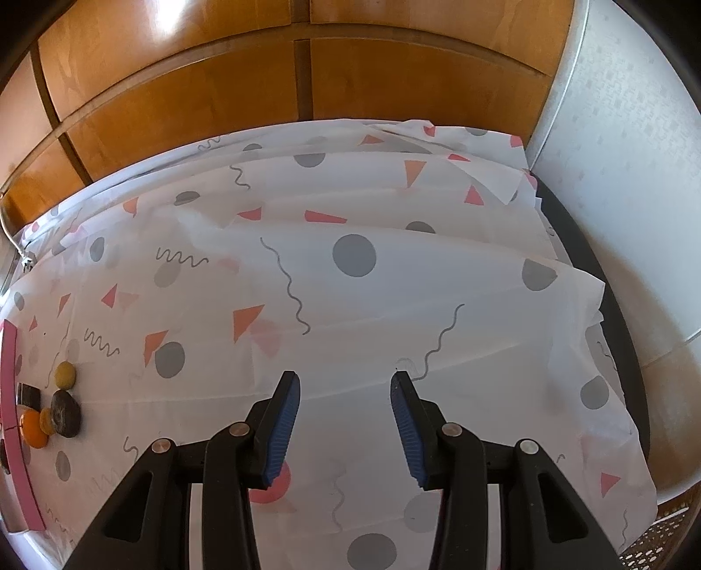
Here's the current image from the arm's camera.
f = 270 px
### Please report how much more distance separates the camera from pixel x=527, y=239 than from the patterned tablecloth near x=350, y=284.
4.5 cm

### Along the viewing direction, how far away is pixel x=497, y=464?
6.2 cm

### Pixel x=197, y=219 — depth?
22.1 cm

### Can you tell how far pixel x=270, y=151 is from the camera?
28.3 cm

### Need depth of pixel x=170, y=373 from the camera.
16.8 cm

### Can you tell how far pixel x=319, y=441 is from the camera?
15.3 cm

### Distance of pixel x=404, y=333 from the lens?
18.5 cm

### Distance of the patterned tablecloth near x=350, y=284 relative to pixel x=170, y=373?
15.3 cm

